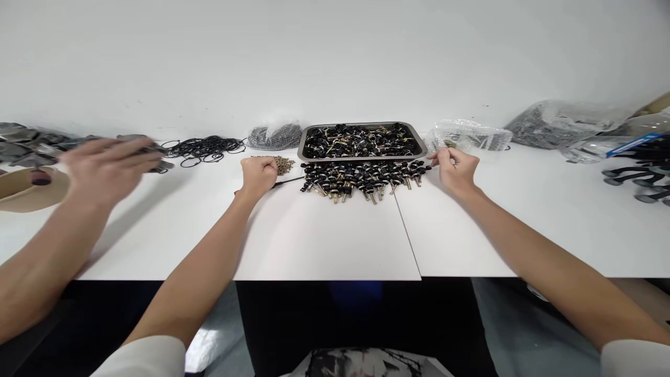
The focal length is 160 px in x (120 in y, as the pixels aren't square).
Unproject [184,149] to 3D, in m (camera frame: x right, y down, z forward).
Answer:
(-0.457, -0.152, 0.495)

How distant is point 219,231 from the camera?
0.254m

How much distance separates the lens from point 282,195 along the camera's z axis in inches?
14.20

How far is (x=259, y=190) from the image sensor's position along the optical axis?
288 mm

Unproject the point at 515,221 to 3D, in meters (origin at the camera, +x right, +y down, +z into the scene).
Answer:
(0.294, 0.073, 0.262)

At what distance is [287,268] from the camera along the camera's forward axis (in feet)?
0.827

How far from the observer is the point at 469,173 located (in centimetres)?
30.0

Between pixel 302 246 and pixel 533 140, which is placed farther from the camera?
pixel 533 140

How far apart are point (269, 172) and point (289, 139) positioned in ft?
0.703

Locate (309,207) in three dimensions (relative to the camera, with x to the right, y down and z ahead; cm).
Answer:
(-5.1, 5.4, 33.4)

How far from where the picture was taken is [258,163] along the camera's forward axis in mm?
276

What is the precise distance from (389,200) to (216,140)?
1.811ft

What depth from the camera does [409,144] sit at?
0.422m

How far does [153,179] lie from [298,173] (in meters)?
0.370

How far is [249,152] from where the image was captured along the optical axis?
48.3 cm

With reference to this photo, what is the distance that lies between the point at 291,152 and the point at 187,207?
0.315 metres

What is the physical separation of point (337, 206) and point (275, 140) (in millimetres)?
281

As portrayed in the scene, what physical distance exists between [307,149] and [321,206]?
21.7 centimetres

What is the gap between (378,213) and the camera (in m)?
0.317
